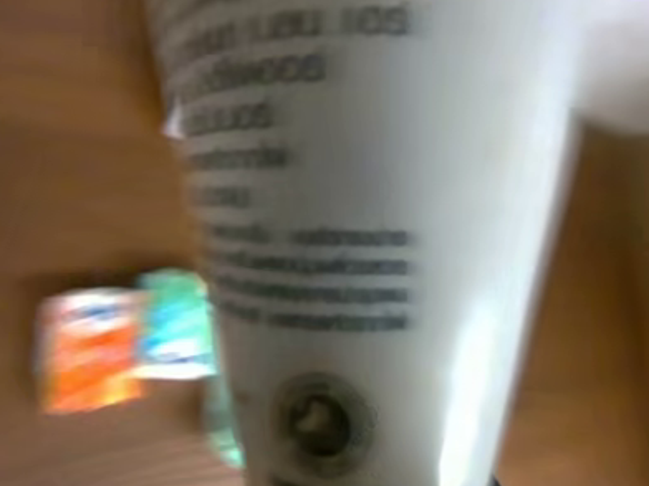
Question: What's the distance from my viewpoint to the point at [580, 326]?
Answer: Maybe 71.9 cm.

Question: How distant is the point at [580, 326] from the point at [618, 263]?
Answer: That's roughly 15.6 cm.

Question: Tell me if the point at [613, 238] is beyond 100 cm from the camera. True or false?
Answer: false

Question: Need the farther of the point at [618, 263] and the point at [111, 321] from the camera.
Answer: The more distant is the point at [618, 263].

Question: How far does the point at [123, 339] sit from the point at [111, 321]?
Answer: 1.5 cm or so.

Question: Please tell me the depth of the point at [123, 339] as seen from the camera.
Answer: Depth: 38.5 cm.

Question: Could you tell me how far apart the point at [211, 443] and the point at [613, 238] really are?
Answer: 68.1 cm or so.

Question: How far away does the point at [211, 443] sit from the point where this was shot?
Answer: The depth is 42.7 cm.

